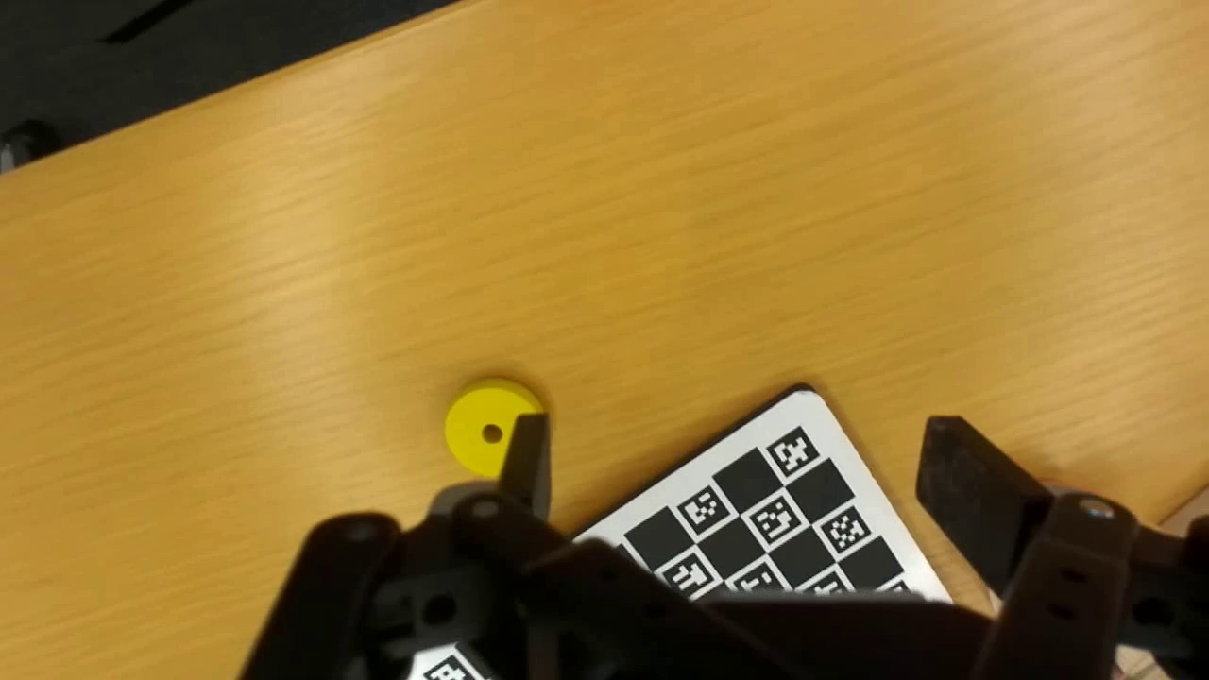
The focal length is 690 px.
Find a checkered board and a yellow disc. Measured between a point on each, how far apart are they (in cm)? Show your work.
Checkered board: pixel (766, 518), depth ≈ 26.2 cm
Yellow disc: pixel (488, 404), depth ≈ 24.8 cm
Difference across the image ≈ 11.2 cm
Depth difference = 26.2 − 24.8 = 1.4 cm
Total distance = √(difference across the image² + depth difference²) = √(11.2² + 1.4²) = 11.3 cm
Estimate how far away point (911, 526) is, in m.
0.27
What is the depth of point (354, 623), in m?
0.09
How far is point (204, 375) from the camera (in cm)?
25.5
